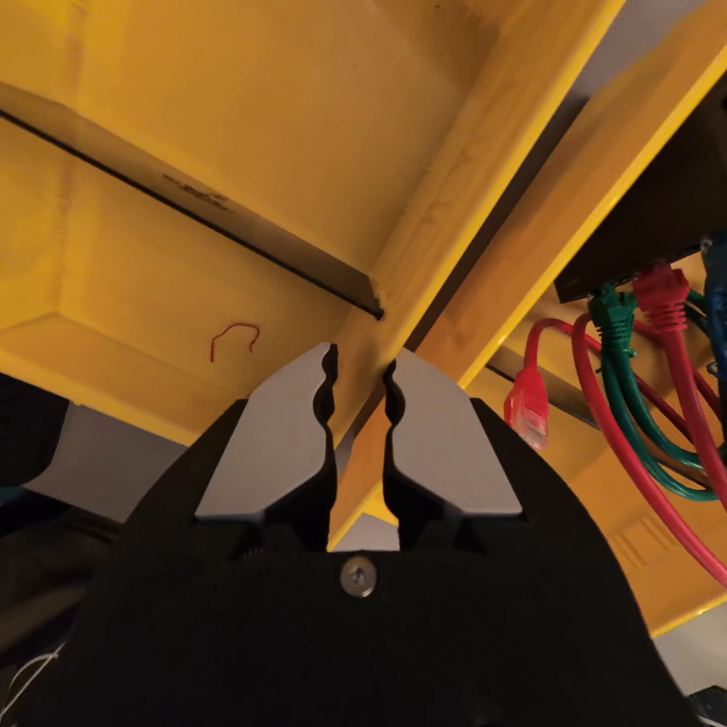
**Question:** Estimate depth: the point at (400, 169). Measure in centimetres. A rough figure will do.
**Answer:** roughly 18 centimetres

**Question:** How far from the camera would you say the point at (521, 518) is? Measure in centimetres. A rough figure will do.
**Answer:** roughly 6 centimetres

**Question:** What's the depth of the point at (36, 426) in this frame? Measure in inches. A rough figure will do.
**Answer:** roughly 10 inches

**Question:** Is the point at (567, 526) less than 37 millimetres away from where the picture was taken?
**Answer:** no

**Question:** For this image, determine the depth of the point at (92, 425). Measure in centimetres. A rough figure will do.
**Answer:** roughly 26 centimetres

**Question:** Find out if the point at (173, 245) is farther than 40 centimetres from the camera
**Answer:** no

